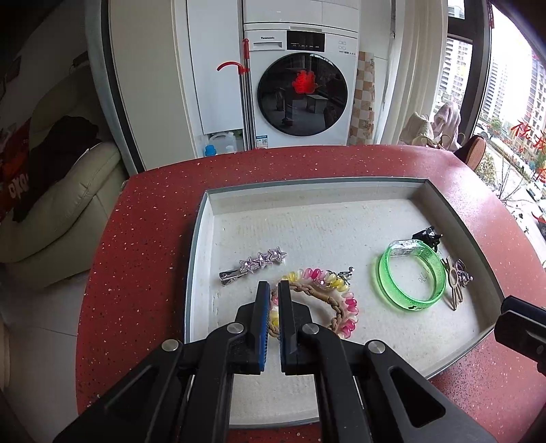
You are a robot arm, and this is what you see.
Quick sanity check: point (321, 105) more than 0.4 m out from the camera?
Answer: yes
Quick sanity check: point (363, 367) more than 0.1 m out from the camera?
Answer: no
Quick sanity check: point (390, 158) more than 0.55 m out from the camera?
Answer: no
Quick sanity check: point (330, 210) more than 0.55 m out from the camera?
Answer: no
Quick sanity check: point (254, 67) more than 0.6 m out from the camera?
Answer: yes
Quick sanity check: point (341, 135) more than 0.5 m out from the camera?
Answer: yes
